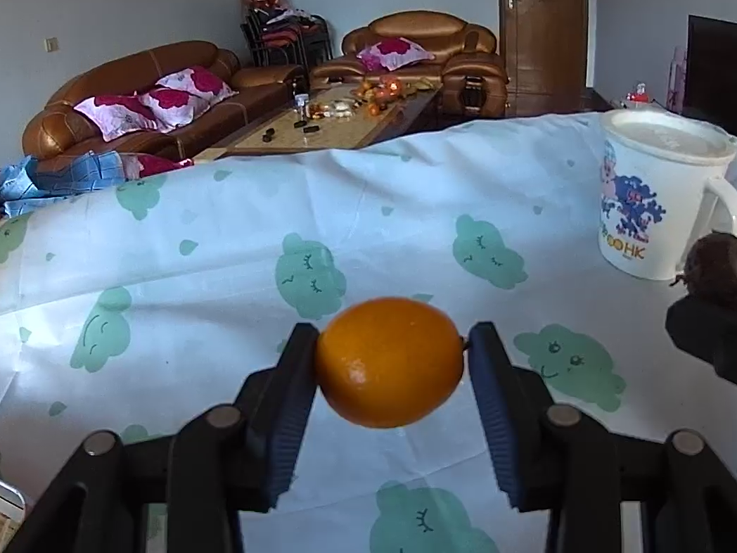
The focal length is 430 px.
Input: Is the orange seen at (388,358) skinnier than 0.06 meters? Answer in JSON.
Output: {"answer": true}
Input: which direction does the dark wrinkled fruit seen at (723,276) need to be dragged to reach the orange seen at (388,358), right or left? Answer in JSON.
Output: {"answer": "left"}
